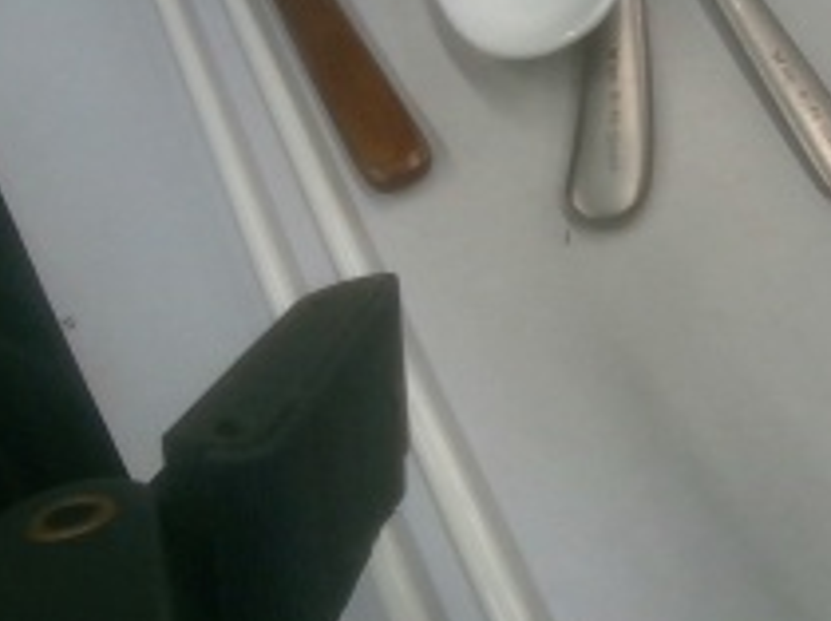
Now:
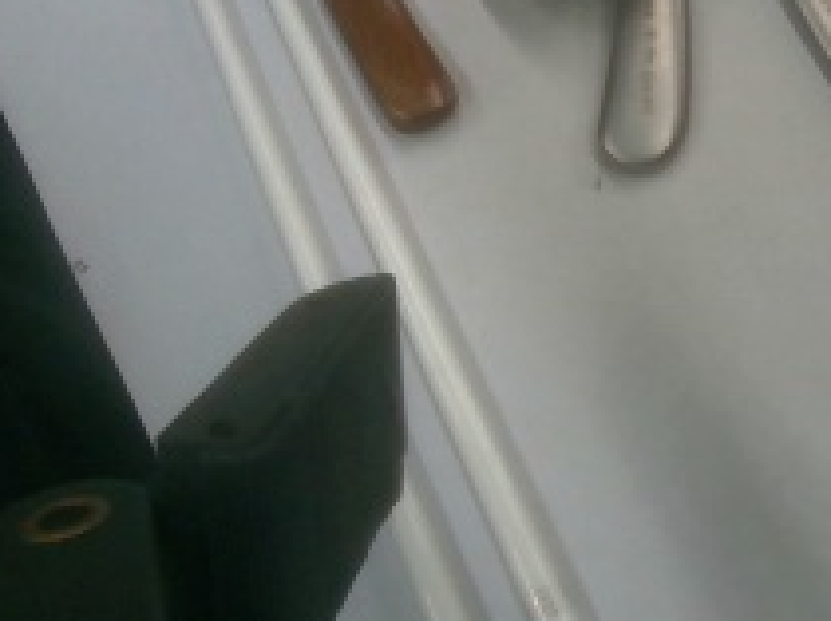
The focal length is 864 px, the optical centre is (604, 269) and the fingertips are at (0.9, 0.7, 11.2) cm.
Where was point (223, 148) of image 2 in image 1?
[207, 207]
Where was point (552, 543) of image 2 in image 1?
[526, 584]
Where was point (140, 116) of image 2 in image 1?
[126, 177]
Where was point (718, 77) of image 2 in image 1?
[679, 135]
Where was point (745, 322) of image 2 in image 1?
[710, 367]
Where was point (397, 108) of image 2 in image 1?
[375, 169]
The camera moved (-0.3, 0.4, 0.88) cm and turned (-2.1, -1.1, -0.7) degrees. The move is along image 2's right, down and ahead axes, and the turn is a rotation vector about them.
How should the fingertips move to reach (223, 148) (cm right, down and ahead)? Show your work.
Same point in image 1: (207, 207)
Lens distortion: small
Corrected for the turn = (207, 207) rotated by (2.1, 1.1, 0.7) degrees = (227, 171)
Parallax in y = 171 - 148 = 23 px
Pixels from centre = 171 - 269 = -98 px
Depth = (focal length · move down - pixels from centre · move ahead) / parallax = (864 · 0.4 - (-98) · 0.88) / 23 = (345.6 - (-86.24)) / 23 = 431.84 / 23 = 18.8 cm
Right of the camera = (x - centre x) · depth / focal length = (223 - 604) · 18.8 / 864 = -8.3 cm
Down from the camera = (y - centre y) · depth / focal length = (148 - 269) · 18.8 / 864 = -2.6 cm
From the fingertips = (right, down, depth) - fingertips = (-8.3, -2.6, 18.8) - (0.9, 0.7, 11.2) = (-9.2, -3.3, 7.6) cm
Between the fingers? no
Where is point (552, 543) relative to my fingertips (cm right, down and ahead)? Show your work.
Same point in image 1: (526, 584)
Lens distortion: small
Corrected for the turn = (526, 584) rotated by (2.1, 1.1, 0.7) degrees = (540, 547)
Parallax in x = 540 - 552 = -12 px
Pixels from centre = 540 - 604 = -64 px
Depth = (focal length · move right - pixels from centre · move ahead) / parallax = (864 · (-0.3) - (-64) · 0.88) / (-12) = (-259.2 - (-56.32)) / (-12) = -202.88 / (-12) = 16.9 cm
Right of the camera = (x - centre x) · depth / focal length = (552 - 604) · 16.9 / 864 = -1.0 cm
Down from the camera = (y - centre y) · depth / focal length = (543 - 269) · 16.9 / 864 = 5.4 cm
From the fingertips = (right, down, depth) - fingertips = (-1.0, 5.4, 16.9) - (0.9, 0.7, 11.2) = (-1.9, 4.7, 5.7) cm
Between the fingers? no
